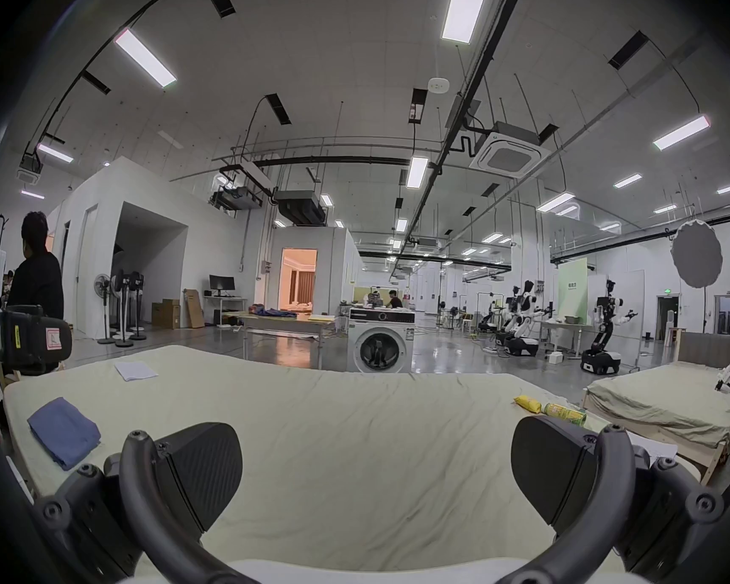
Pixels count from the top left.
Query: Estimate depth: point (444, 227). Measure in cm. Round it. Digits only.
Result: 900
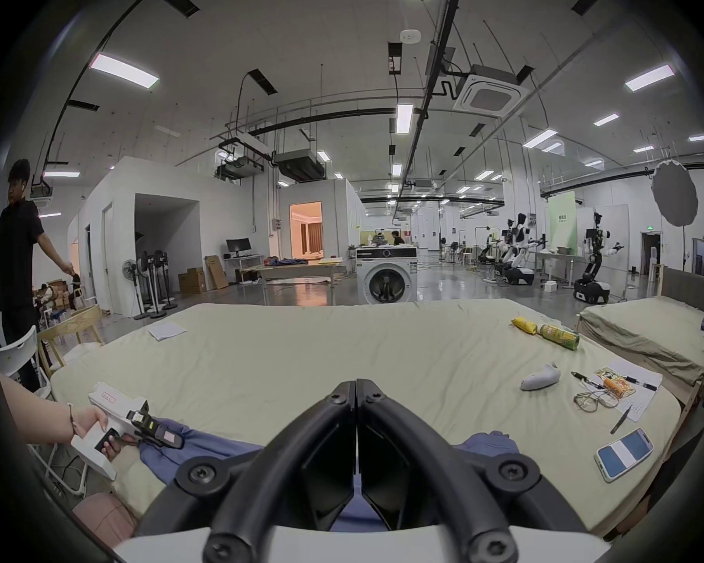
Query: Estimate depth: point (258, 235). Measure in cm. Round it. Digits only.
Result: 653
